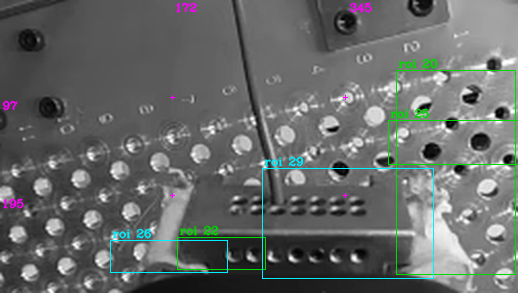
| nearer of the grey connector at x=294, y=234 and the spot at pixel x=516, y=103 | the grey connector at x=294, y=234 |
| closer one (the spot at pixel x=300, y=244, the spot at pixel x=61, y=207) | the spot at pixel x=300, y=244 |
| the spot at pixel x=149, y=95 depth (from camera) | 28.5 cm |
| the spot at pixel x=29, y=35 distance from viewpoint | 29.2 cm |
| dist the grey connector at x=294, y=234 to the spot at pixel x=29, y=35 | 22.4 cm |
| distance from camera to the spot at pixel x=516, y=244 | 26.0 cm |
